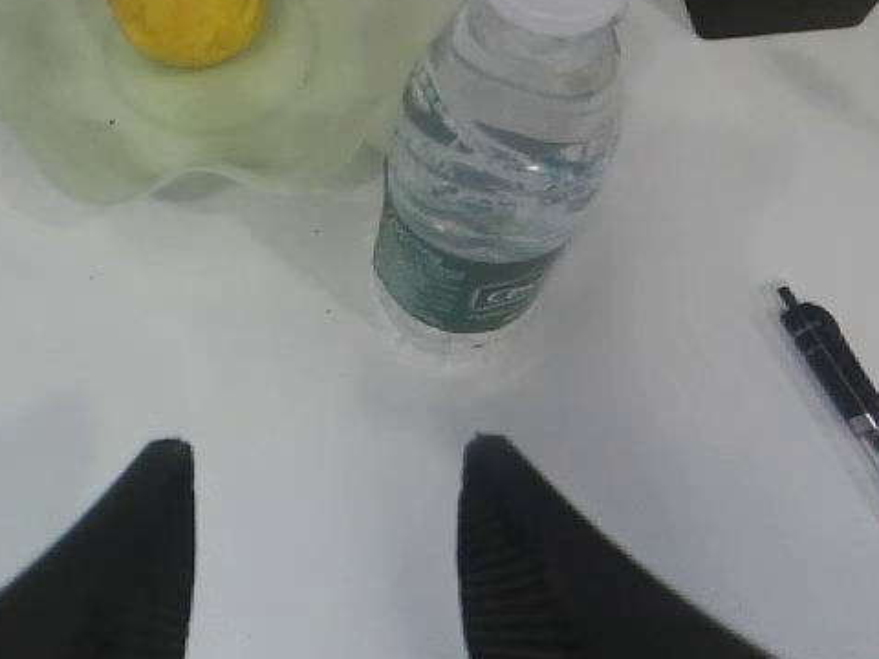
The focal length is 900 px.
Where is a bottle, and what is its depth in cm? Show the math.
Location: (506, 130)
Edge pixels: (414, 68), (611, 156)
Span in the image = √((611 − 414)² + (156 − 68)²) = 216 px
Physical span ≈ 5.5 cm
Distance = focal length × physical span ÷ span in the image = 900 × 5.5 ÷ 216 = 22.9 cm
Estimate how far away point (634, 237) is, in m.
0.349
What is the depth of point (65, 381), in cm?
32.3
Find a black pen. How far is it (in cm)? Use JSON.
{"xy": [812, 326], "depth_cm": 32.6}
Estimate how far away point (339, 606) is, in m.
0.288
